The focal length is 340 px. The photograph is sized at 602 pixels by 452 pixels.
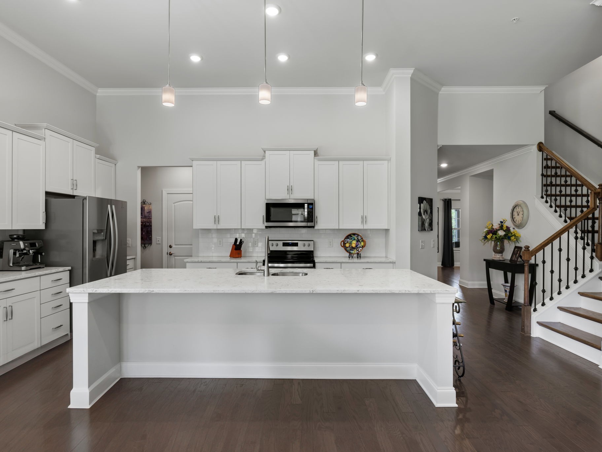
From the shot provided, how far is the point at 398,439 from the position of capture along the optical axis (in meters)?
2.11

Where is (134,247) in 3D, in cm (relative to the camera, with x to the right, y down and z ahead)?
(-260, 33, 530)

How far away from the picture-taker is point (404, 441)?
209cm

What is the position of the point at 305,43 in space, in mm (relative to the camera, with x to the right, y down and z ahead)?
(44, -2125, 4007)

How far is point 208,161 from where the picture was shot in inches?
196

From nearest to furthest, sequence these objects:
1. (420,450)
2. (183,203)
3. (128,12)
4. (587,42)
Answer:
(420,450), (128,12), (587,42), (183,203)

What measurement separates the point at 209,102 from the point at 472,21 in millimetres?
3630

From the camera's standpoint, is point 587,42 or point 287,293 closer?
point 287,293

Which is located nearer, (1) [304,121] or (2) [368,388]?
(2) [368,388]

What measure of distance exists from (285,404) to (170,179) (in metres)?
5.06

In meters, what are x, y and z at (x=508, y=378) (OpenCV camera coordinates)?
(1.77, 1.31, 3.01)

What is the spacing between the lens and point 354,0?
3313mm

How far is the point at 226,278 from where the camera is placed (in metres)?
2.79

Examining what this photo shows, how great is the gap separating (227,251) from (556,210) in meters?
4.93

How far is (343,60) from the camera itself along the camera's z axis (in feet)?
14.5

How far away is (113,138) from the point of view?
527 centimetres

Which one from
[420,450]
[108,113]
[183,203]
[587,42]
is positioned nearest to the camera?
[420,450]

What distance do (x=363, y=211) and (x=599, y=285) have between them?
2.91 meters

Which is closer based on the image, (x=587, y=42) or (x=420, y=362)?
(x=420, y=362)

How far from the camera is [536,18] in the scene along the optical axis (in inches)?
143

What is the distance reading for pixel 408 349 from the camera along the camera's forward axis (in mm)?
2901

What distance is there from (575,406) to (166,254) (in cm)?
590

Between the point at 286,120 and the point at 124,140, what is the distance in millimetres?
2546
